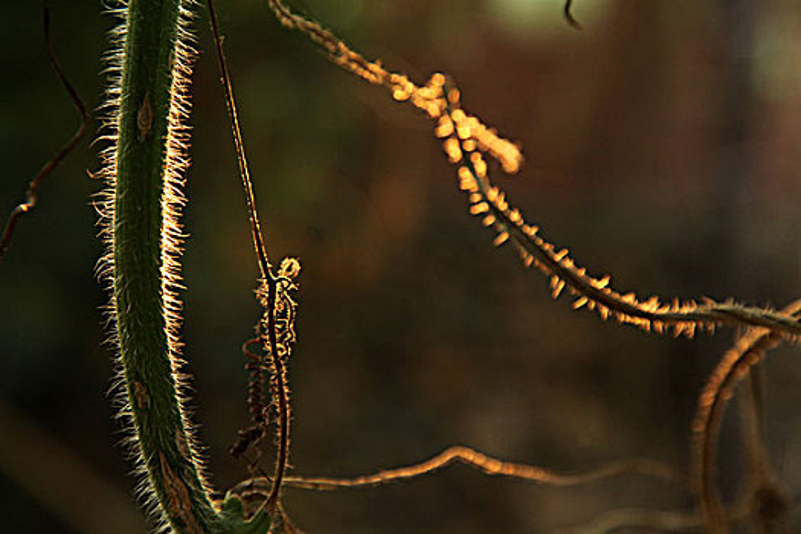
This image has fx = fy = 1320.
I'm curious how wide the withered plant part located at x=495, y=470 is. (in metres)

0.003 metres

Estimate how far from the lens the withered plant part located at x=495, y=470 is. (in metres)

0.246 metres

